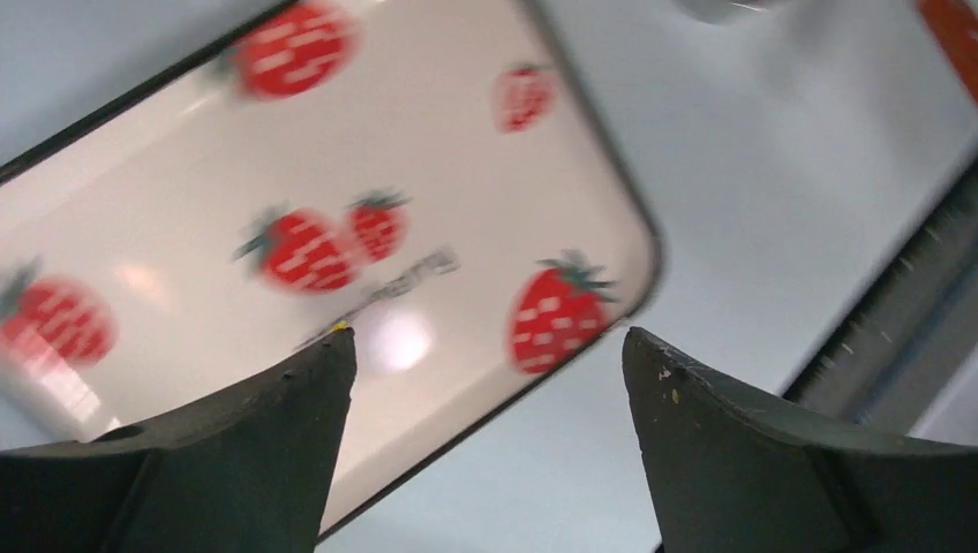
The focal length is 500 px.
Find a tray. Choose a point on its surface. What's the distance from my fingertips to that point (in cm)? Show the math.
Where the fingertips would meet: pixel (487, 340), depth ≈ 14.9 cm
Tray: pixel (208, 184), depth ≈ 27.6 cm
Forward = object depth - fingertip depth = 27.6 - 14.9 = 12.7 cm
Right of the fingertips ≈ -15.8 cm
Down from the fingertips ≈ -7.1 cm
Total distance = sqrt(forward^2 + right^2 + down^2) = sqrt(12.7^2 + (-15.8)^2 + (-7.1)^2) = 21.5 cm
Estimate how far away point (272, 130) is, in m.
0.28
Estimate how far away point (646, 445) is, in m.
0.12
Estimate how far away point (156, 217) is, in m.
0.27
